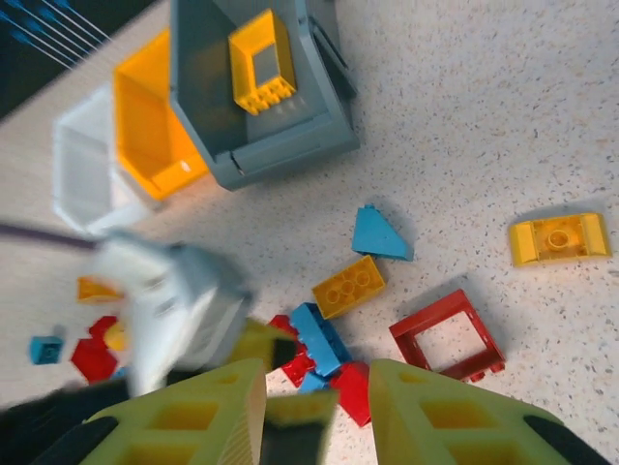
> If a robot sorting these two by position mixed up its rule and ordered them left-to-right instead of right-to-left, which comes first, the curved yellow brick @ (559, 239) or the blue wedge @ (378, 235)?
The blue wedge
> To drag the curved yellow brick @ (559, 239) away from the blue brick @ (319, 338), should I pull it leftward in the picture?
No
